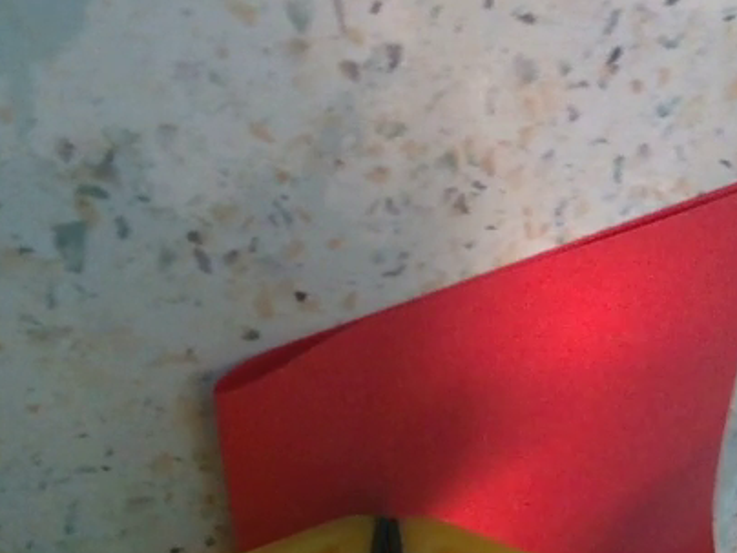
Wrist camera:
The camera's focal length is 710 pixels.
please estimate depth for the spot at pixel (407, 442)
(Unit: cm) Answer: About 8.7 centimeters from the camera.
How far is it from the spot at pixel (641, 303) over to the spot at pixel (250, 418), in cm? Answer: My estimate is 5.9 centimeters.
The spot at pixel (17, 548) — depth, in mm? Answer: Looks like 67 millimeters.
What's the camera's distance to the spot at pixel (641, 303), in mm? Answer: Maybe 102 millimeters.
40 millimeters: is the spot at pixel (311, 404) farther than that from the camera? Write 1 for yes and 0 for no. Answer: 1
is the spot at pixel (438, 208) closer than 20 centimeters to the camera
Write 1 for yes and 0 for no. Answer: 1
